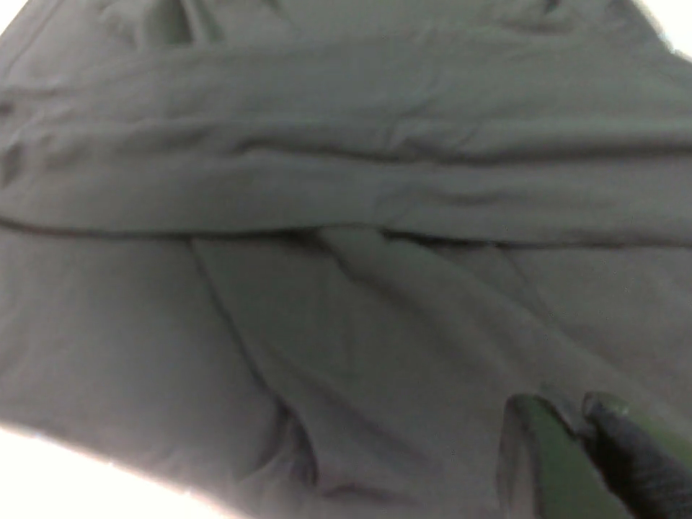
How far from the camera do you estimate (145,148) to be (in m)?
0.43

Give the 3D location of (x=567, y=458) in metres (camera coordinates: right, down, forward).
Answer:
(0.030, 0.027, 0.091)

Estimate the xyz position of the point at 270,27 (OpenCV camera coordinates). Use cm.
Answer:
(-5.3, -16.2, 46.0)

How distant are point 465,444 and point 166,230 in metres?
0.22

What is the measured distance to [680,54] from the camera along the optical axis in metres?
0.41

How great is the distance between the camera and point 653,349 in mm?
353

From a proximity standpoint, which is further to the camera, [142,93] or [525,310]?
[142,93]

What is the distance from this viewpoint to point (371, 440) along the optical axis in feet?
1.16

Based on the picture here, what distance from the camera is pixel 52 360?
0.39 m

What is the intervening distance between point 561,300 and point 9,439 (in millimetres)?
334

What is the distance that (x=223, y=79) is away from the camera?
1.446 ft

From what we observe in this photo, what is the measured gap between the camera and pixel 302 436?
36.2 cm

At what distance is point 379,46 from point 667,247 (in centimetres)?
21.8

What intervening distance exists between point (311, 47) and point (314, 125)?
63mm

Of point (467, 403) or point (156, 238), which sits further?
point (156, 238)

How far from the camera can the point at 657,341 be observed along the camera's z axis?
35.4 cm

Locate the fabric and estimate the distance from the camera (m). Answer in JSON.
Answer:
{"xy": [306, 216], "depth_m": 0.402}
